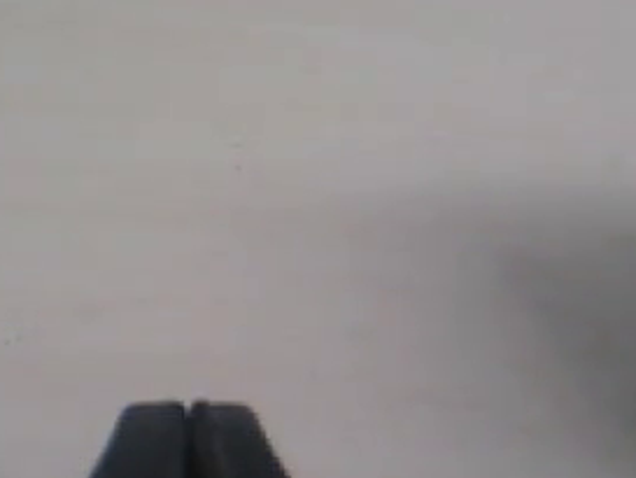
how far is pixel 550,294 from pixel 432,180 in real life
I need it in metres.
0.076

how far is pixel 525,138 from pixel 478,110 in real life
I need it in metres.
0.027

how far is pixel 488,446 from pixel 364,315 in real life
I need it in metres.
0.065

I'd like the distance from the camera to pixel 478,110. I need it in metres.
0.547

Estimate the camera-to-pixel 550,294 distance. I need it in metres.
0.446

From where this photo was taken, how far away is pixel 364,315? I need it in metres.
0.416

